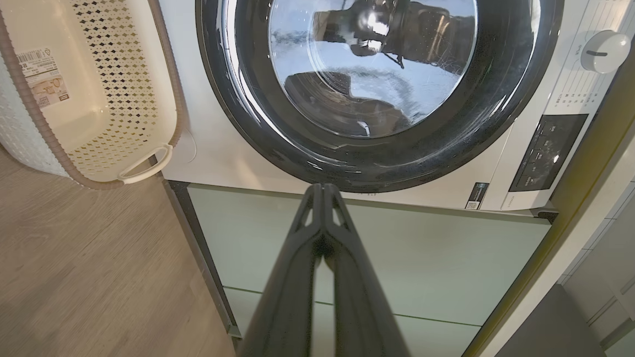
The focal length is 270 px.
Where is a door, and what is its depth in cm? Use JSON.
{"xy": [379, 172], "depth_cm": 45.9}
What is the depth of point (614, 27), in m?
0.327
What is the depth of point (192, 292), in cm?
83.4
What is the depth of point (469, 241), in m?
0.547
